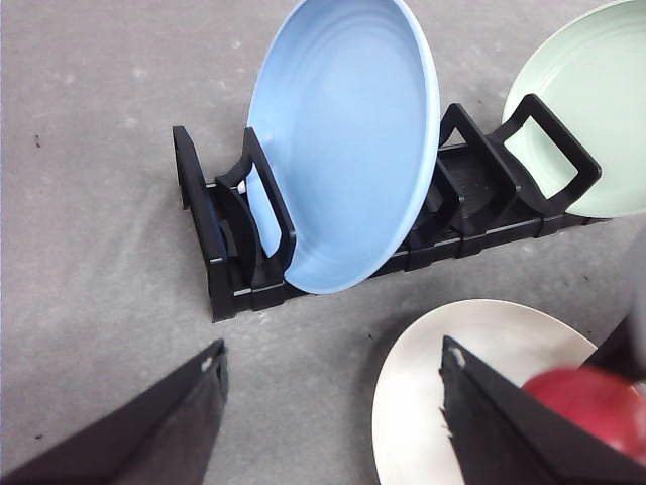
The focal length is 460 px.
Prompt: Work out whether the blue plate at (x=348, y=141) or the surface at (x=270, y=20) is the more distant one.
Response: The surface at (x=270, y=20) is the farther one.

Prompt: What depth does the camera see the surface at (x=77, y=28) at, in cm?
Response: I'd say 50.3 centimeters.

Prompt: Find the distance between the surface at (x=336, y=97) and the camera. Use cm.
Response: It's roughly 32.9 centimeters from the lens.

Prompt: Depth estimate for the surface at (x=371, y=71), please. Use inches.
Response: It's 11.8 inches away.

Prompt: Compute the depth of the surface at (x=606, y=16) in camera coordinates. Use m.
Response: 0.426 meters.

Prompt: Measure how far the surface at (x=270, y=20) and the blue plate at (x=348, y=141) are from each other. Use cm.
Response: Just about 34.6 centimeters.

